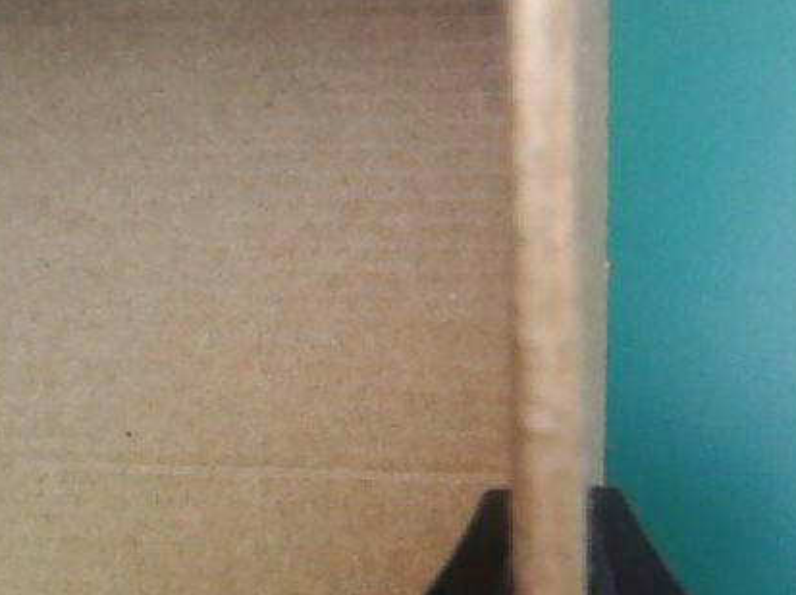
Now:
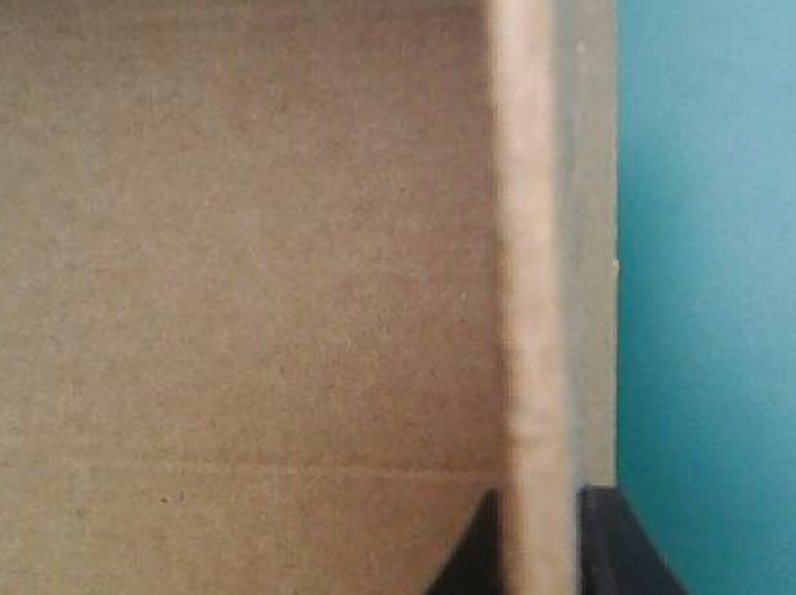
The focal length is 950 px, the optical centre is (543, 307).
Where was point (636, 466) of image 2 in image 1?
hidden
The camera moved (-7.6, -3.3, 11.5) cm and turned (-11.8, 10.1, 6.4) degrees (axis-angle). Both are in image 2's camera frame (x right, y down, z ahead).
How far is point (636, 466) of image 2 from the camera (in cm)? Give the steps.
Match in image 1: hidden, so can't triangulate
Depth ≈ 24.0 cm
